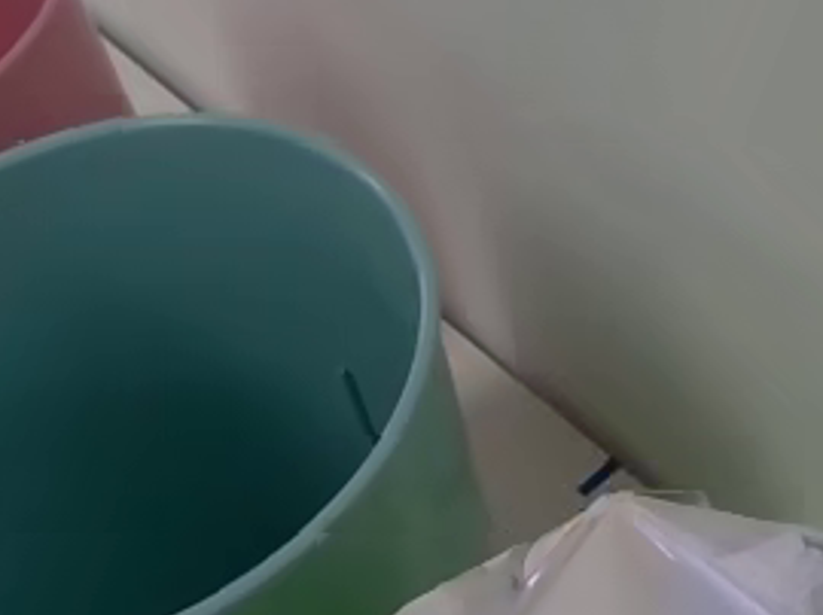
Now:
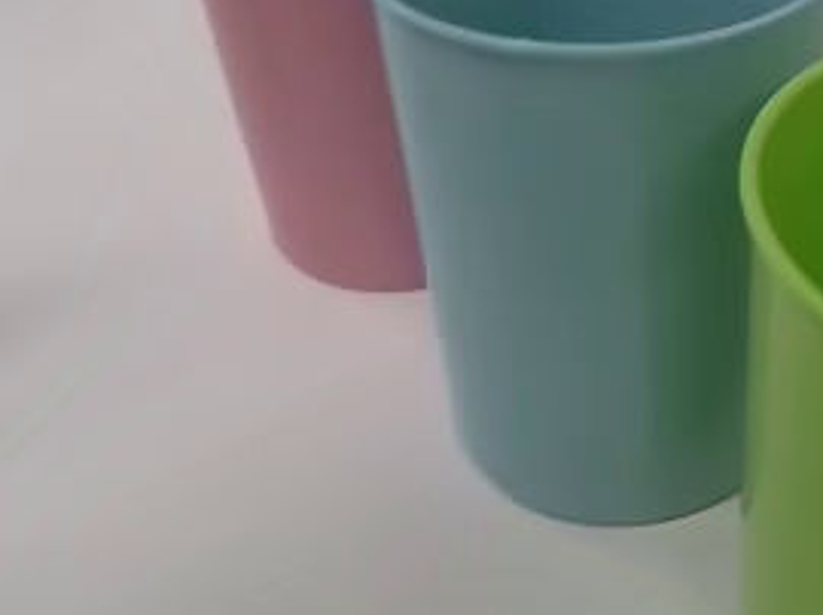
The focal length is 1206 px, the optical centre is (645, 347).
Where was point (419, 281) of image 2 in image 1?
hidden
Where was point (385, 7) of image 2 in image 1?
out of view
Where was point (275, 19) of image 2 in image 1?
out of view
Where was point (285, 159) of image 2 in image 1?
out of view
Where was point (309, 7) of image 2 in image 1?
out of view
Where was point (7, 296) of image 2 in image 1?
out of view
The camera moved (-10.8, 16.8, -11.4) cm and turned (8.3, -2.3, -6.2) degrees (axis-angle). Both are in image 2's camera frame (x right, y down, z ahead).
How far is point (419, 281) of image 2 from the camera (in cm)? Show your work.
Match in image 1: hidden, so can't triangulate
Depth ≈ 60.5 cm
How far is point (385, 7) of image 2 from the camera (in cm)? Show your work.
Match in image 1: out of view, so can't triangulate
Depth ≈ 36.7 cm
